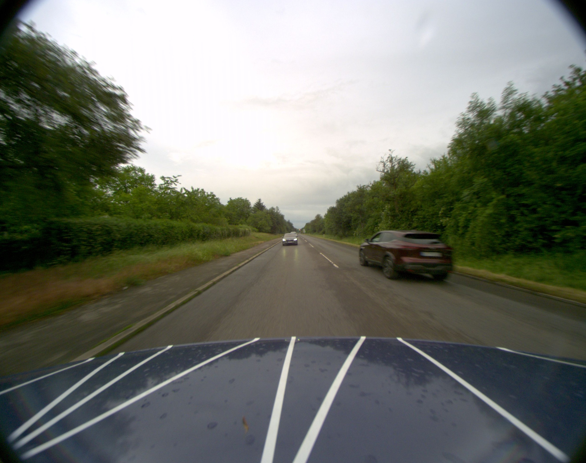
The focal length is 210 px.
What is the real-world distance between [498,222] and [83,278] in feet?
52.9

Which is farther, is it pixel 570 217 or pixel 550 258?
pixel 550 258

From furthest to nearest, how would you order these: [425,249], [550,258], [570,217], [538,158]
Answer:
[538,158], [550,258], [570,217], [425,249]

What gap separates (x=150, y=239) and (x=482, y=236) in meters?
16.8

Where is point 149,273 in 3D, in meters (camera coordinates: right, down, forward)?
(-4.89, 1.35, 6.94)

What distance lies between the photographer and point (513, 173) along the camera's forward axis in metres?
11.4

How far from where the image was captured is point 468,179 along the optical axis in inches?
450

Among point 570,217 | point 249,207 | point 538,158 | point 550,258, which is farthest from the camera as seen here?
point 249,207

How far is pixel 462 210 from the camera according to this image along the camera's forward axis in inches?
471

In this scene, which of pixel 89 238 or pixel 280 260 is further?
pixel 280 260

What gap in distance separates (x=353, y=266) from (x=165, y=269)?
7.86 m

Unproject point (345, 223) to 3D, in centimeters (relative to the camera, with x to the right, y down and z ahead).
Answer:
(953, -188, 3853)

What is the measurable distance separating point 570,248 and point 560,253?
25.2 inches

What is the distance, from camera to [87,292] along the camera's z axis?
4.82 m

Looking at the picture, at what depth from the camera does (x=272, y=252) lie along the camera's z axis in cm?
1723

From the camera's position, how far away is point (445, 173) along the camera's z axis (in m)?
14.7

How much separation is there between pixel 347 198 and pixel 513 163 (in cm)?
2923

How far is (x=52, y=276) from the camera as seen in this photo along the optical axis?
6.26 m

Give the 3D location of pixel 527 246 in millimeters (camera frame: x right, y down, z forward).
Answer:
(10156, 553, 8967)

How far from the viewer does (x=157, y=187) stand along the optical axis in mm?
22678

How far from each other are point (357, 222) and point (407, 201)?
15.6 m

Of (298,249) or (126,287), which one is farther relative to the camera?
(298,249)

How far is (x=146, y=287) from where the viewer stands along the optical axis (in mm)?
6142
